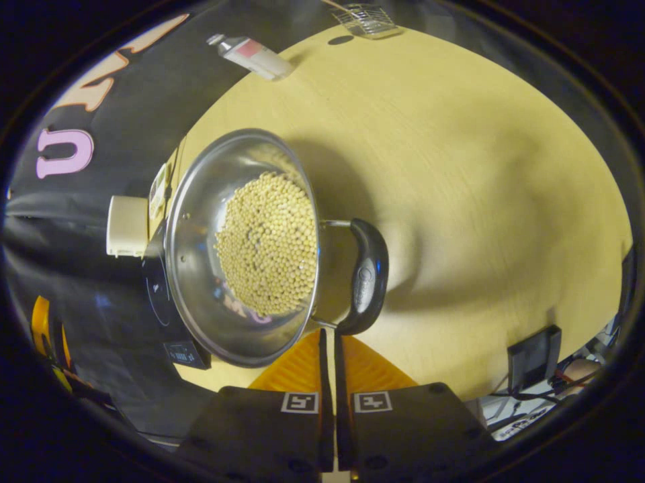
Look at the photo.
Query: How far does the cooktop at (161, 294) lie from the point of view of this shot (cm)? Reply in plain English.
Result: The depth at the cooktop at (161, 294) is 36.8 cm.
Query: Please report the distance between the lens and the pot at (242, 245). (Unit: cm) Reply in plain English.
Result: Measured from the camera, the pot at (242, 245) is 27.6 cm away.
Query: Of point (149, 291) and point (179, 296), which is a longer way from the camera? Reply in plain English.
Result: Measured from the camera, the farther of point (149, 291) and point (179, 296) is point (149, 291).
Query: Estimate depth: point (433, 297). (Unit: cm) Reply in plain English.
Result: The depth at point (433, 297) is 16.6 cm.
Query: Camera-to-point (329, 155) range (cm)? Reply in plain English.
Result: The depth at point (329, 155) is 22.8 cm.
Query: Compute the depth of point (361, 160) in camera coordinates. (Unit: cm) Reply in plain English.
Result: From the lens, point (361, 160) is about 20.8 cm away.
Query: Straight-line distance, point (433, 297) to the pot at (242, 245) (cm)? Reply in plain English.
Result: A string stretched from point (433, 297) to the pot at (242, 245) would measure 23.6 cm.
Query: How far into the scene is point (413, 198), counting from the camera (cm)? Reply in plain English.
Result: The photo places point (413, 198) at a depth of 18.0 cm.
